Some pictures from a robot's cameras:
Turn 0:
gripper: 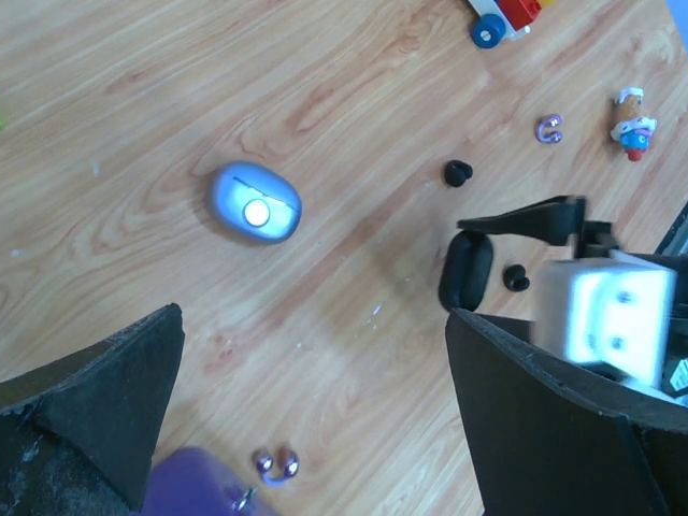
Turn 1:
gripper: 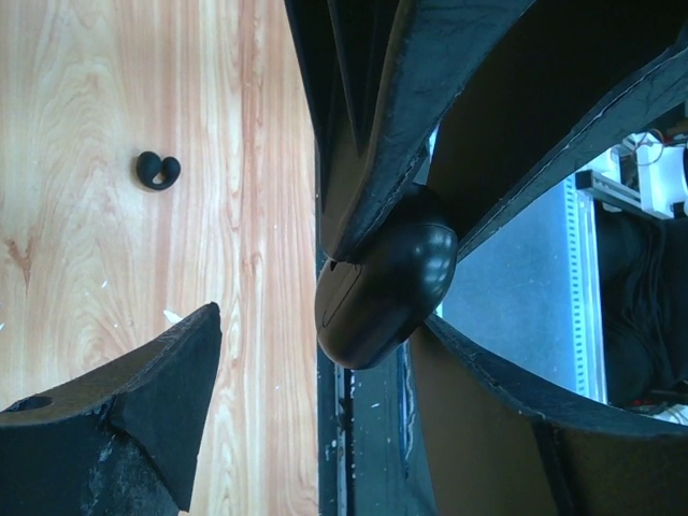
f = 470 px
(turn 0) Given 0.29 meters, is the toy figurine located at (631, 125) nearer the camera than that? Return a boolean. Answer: false
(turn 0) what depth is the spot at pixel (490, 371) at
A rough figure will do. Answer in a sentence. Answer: From the lens, the spot at pixel (490, 371) is about 0.11 meters away.
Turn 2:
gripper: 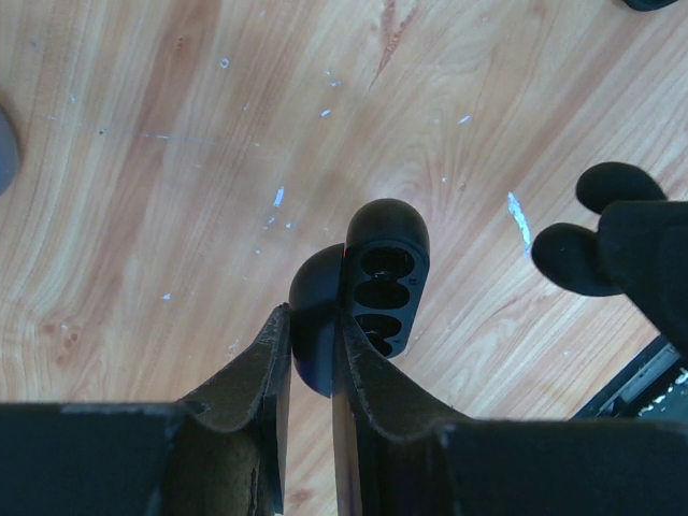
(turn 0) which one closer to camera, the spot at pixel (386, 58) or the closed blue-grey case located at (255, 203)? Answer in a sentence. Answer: Between the spot at pixel (386, 58) and the closed blue-grey case located at (255, 203), the lens is nearest to the closed blue-grey case located at (255, 203).
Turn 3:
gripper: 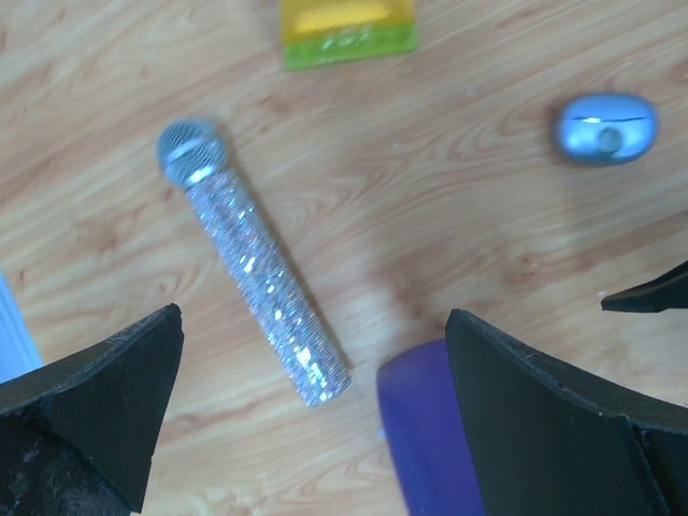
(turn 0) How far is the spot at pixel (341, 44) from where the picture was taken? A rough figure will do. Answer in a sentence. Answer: From where the picture was taken, the spot at pixel (341, 44) is about 0.36 meters away.
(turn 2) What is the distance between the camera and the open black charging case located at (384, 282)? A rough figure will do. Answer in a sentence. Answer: In camera coordinates, the open black charging case located at (384, 282) has a depth of 0.13 meters.
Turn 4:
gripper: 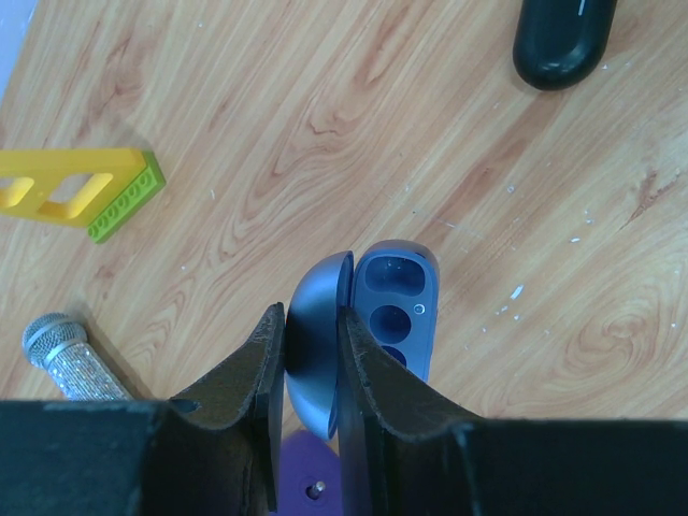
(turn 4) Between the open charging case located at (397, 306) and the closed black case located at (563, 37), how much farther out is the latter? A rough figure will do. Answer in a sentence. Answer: Taking the open charging case located at (397, 306) as the reference, the closed black case located at (563, 37) is farther away by 0.07 meters.
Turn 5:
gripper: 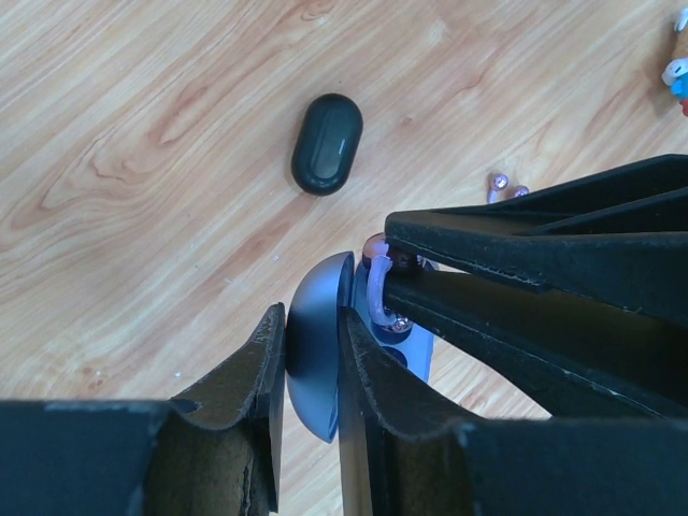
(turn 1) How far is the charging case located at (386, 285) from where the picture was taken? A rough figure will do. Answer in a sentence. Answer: The estimated depth of the charging case located at (386, 285) from the camera is 0.12 meters.
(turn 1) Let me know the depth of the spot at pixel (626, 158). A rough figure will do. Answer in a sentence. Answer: The spot at pixel (626, 158) appears at a camera distance of 0.90 meters.
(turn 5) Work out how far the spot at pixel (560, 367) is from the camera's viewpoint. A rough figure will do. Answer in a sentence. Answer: From where the picture was taken, the spot at pixel (560, 367) is about 0.09 meters away.
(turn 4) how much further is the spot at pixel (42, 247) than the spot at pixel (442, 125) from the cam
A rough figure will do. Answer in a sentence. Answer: The depth of the spot at pixel (42, 247) exceeds that of the spot at pixel (442, 125) by 0.18 meters.
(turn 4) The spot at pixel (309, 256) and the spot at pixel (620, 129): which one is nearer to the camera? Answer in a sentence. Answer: Of the spot at pixel (309, 256) and the spot at pixel (620, 129), the shallower in depth is the spot at pixel (620, 129).
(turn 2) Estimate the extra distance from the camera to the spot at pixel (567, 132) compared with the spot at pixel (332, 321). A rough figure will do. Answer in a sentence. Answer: From the camera, the spot at pixel (567, 132) is more distant than the spot at pixel (332, 321) by 0.06 meters.
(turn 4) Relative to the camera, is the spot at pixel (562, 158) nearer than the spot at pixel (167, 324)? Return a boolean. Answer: true
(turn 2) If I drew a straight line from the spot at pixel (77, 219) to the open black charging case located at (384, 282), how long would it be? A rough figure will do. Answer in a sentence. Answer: The segment joining the spot at pixel (77, 219) and the open black charging case located at (384, 282) has a length of 0.13 meters.
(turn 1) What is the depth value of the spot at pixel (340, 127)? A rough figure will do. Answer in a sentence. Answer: In camera coordinates, the spot at pixel (340, 127) has a depth of 0.12 meters.
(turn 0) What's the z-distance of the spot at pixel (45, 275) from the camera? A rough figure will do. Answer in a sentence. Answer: Looking through the camera, the spot at pixel (45, 275) is about 0.25 meters away.
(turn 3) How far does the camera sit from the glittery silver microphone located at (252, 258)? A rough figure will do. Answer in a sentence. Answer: As far as I can tell, the glittery silver microphone located at (252, 258) is 0.33 meters from the camera.
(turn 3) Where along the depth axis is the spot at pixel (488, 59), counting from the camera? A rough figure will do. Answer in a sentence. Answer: Measured from the camera, the spot at pixel (488, 59) is 0.34 meters away.
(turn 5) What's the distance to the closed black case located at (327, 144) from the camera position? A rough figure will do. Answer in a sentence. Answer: Looking through the camera, the closed black case located at (327, 144) is about 0.30 meters away.
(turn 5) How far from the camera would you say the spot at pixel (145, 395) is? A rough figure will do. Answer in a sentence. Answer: From the lens, the spot at pixel (145, 395) is about 0.31 meters away.
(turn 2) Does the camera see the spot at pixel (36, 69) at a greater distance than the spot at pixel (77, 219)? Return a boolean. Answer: false
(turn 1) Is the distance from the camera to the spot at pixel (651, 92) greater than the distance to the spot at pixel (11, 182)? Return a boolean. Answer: false
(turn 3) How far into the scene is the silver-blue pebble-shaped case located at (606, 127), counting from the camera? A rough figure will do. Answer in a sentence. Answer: The silver-blue pebble-shaped case located at (606, 127) is at a depth of 0.31 meters.
